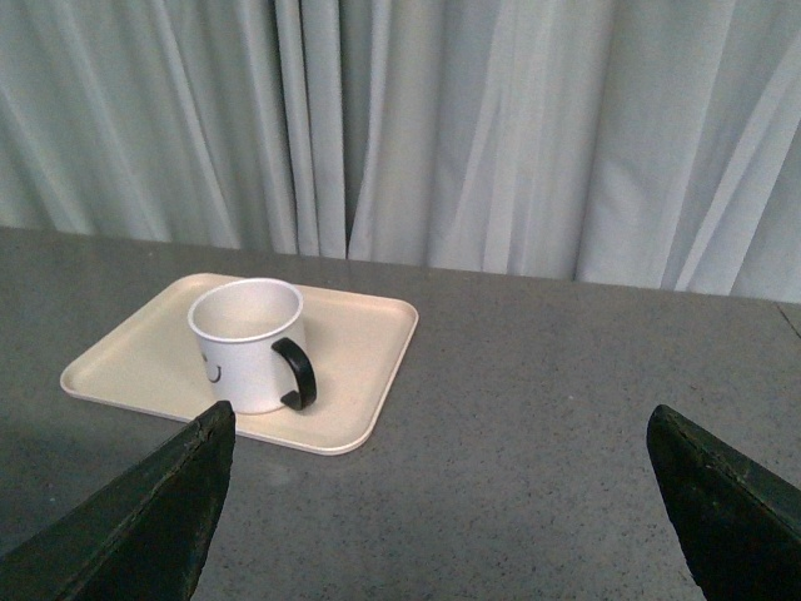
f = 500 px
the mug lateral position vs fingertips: Left 160 millimeters
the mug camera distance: 484 millimeters
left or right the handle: Left
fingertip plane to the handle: 256 millimeters
